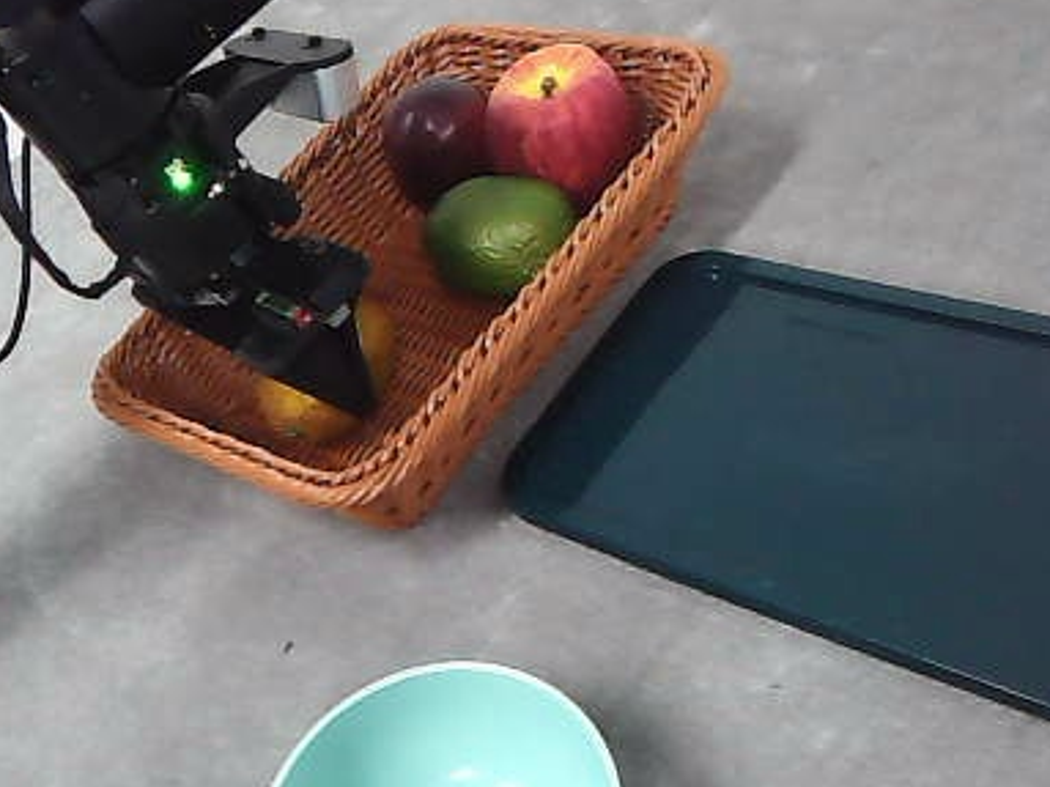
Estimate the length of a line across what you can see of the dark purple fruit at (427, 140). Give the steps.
True size ≈ 5.2 cm
Opposite edges: (390, 159), (483, 113)
Apparent size = sqrt((483 - 390)^2 + (159 - 113)^2) = 104 px
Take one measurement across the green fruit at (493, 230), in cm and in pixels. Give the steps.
True size ≈ 6.1 cm
Opposite edges: (444, 280), (543, 181)
Apparent size = sqrt((543 - 444)^2 + (280 - 181)^2) = 140 px
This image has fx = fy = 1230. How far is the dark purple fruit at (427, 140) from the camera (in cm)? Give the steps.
Distance from the camera = focal length * true size / apparent size = 1230 * 5.2 / 104 = 61.5 cm
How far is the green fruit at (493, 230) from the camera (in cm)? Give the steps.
Distance from the camera = focal length * true size / apparent size = 1230 * 6.1 / 140 = 53.6 cm
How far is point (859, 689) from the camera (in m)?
0.42
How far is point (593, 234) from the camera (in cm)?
51.6
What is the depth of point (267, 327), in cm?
49.1
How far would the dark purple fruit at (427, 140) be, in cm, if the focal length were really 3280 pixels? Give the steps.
Distance from the camera = focal length * true size / apparent size = 3280 * 5.2 / 104 = 164.0 cm
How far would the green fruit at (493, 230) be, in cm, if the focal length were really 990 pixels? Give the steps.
Distance from the camera = focal length * true size / apparent size = 990 * 6.1 / 140 = 43.1 cm
